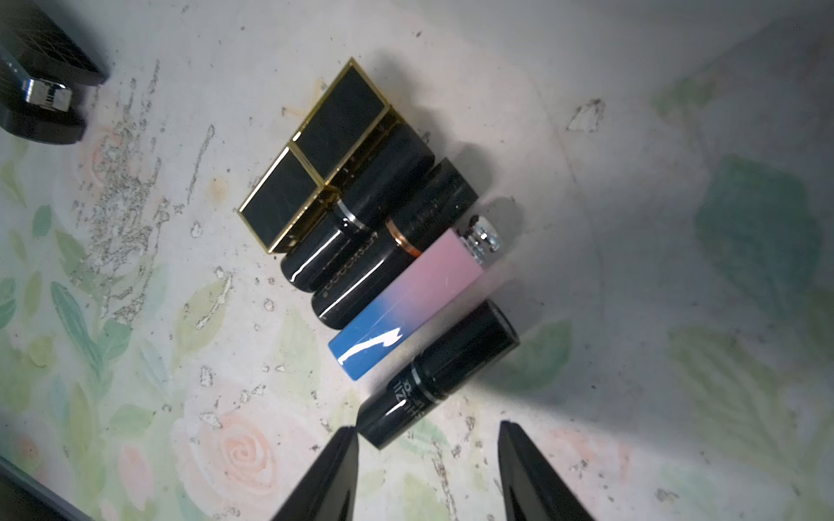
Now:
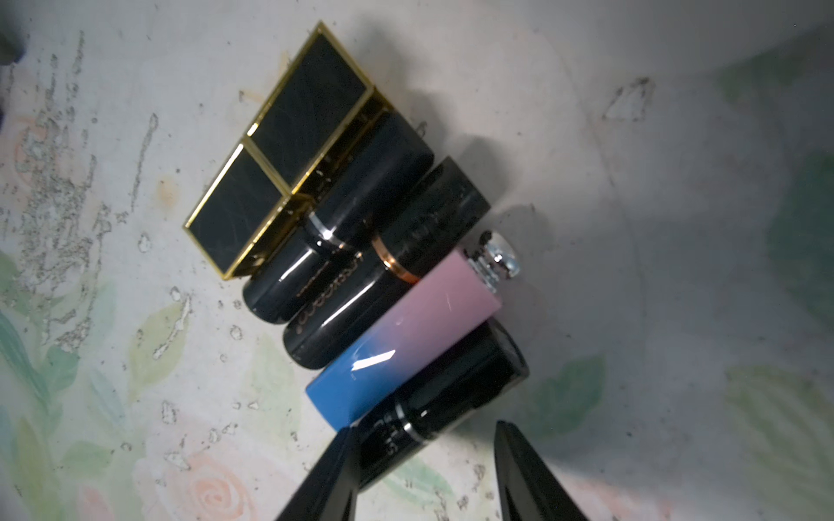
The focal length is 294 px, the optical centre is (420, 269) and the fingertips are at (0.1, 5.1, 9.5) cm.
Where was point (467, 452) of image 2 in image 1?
[460, 405]
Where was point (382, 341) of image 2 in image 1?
[392, 302]
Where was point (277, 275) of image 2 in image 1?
[308, 251]
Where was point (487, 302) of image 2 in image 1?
[475, 271]
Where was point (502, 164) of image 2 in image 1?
[488, 165]
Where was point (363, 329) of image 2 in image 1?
[377, 292]
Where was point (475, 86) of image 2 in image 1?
[468, 105]
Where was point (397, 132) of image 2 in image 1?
[407, 139]
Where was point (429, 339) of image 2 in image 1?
[429, 300]
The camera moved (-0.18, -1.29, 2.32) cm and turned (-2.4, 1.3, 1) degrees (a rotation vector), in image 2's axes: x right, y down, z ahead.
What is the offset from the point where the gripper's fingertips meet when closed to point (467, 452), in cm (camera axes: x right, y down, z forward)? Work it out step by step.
Same point in image 1: (460, 405)
Lens distortion: small
With the camera's turn undone = (460, 405) rotated by (2.4, -1.3, -1) degrees = (455, 389)
Parallax in y = 389 - 452 = -63 px
Pixels from centre = 389 - 269 = 120 px
Depth = (focal length * move down - pixels from centre * move ahead) / parallax = (294 * (-1.29) - 120 * 2.32) / (-63) = (-379.26 - 278.4) / (-63) = -657.66 / (-63) = 10.4 cm
Right of the camera: about 1.7 cm
Down from the camera: about 6.0 cm
From the fingertips = (right, down, depth) - fingertips = (1.7, 6.0, 10.4) - (0.1, 5.1, 9.5) = (1.6, 0.9, 0.9) cm
If I closed now, would that point be between the fingertips? maybe
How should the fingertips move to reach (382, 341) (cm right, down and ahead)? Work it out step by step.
Same point in image 1: (392, 302)
Lens distortion: small
With the camera's turn undone = (392, 302) rotated by (2.4, -1.3, -1) degrees = (386, 290)
Parallax in y = 290 - 341 = -51 px
Pixels from centre = 290 - 269 = 21 px
Depth = (focal length * move down - pixels from centre * move ahead) / parallax = (294 * (-1.29) - 21 * 2.32) / (-51) = (-379.26 - 48.72) / (-51) = -427.98 / (-51) = 8.4 cm
Right of the camera: about -1.1 cm
Down from the camera: about 1.9 cm
From the fingertips = (right, down, depth) - fingertips = (-1.1, 1.9, 8.4) - (0.1, 5.1, 9.5) = (-1.2, -3.2, -1.1) cm
If I closed now, would that point be between the fingertips? no
